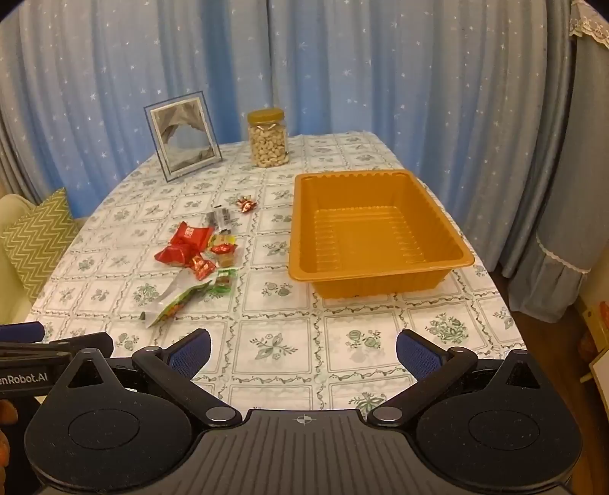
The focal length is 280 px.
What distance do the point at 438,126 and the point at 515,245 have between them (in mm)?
771

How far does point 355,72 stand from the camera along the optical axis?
0.772 m

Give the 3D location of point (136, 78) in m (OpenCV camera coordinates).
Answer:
(-0.603, -0.668, 0.735)

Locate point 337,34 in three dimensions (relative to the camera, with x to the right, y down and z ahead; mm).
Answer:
(108, -738, 694)

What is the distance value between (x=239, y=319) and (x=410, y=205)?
0.329 m

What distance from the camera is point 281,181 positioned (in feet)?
2.024

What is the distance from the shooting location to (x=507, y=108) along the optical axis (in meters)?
0.842

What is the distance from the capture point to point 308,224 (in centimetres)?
42.2

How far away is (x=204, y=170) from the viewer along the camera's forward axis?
2.348 feet

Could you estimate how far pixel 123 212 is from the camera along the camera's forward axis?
0.590 m

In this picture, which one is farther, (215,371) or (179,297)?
(179,297)

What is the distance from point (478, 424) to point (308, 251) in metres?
0.335

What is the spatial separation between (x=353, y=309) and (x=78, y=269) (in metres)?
0.522

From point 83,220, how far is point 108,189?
17.8cm

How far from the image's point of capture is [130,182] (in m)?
0.731

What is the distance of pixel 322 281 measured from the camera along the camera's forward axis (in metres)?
0.312

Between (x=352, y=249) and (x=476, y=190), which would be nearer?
(x=352, y=249)

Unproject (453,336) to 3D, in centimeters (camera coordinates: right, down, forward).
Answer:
(17.2, 8.3, 28.9)

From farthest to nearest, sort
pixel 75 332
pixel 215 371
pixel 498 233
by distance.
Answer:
pixel 498 233, pixel 75 332, pixel 215 371

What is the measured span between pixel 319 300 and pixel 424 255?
17.2 centimetres

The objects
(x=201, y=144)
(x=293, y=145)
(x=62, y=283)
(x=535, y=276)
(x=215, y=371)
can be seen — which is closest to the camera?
(x=215, y=371)

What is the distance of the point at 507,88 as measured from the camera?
2.588ft

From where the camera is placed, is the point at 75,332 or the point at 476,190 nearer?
the point at 75,332
